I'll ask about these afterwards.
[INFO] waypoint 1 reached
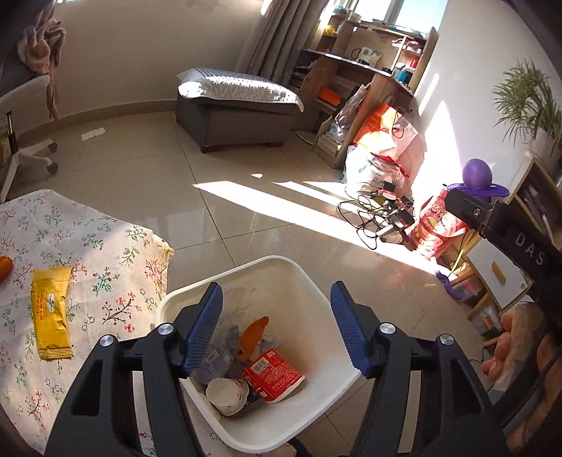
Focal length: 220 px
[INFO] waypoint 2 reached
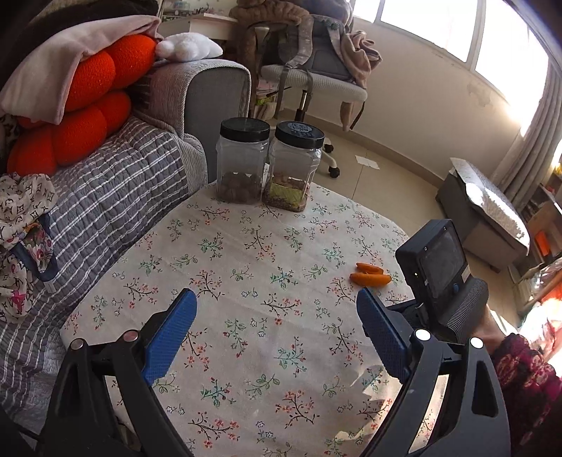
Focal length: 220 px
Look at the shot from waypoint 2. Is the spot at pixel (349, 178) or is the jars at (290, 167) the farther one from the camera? the spot at pixel (349, 178)
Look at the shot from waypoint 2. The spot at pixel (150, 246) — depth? 32.4 centimetres
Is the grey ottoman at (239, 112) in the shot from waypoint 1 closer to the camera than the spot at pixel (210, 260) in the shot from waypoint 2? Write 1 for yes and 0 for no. 0
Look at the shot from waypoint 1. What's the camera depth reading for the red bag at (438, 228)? 83.9 centimetres
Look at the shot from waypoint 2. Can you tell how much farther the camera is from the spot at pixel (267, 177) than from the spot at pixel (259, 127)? 6.5 centimetres
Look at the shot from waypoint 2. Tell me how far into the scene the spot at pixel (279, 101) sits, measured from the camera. 73.7 centimetres
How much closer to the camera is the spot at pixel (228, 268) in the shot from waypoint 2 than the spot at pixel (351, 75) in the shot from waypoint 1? 93.6 centimetres
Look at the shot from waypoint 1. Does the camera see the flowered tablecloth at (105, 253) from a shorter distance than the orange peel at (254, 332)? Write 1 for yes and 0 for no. 1
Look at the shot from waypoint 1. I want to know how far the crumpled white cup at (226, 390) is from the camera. 28.0 centimetres
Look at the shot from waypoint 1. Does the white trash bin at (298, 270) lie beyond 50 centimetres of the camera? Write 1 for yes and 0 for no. 0
